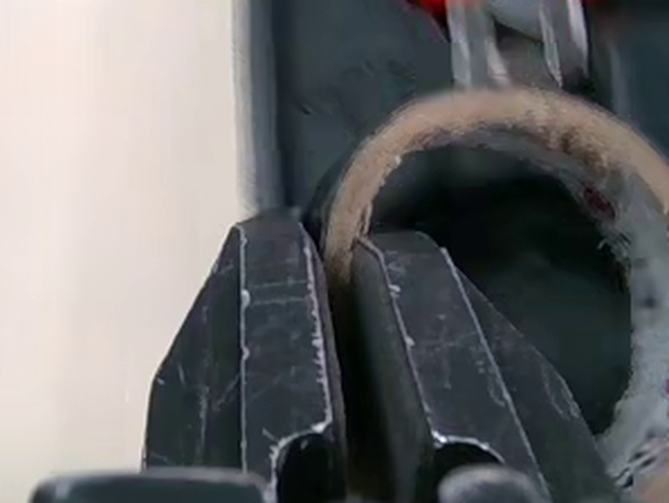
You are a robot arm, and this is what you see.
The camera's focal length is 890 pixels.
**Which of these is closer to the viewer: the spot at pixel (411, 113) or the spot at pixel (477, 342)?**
the spot at pixel (477, 342)

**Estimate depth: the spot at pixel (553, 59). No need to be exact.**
12 centimeters

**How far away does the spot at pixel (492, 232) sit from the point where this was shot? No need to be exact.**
11 centimeters

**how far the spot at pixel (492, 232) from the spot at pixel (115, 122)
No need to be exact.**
7 centimeters

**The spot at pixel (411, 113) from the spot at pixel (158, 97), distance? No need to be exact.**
7 centimeters

